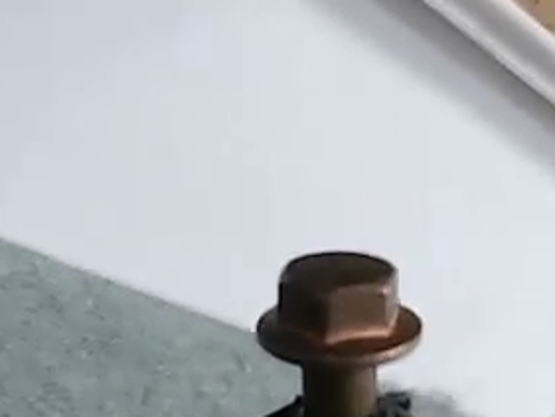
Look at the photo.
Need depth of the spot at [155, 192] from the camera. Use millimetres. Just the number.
520

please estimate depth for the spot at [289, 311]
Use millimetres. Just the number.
111

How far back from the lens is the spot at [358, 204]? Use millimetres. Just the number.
565

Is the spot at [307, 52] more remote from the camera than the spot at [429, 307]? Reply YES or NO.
NO

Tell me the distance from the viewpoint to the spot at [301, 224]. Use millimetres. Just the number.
561

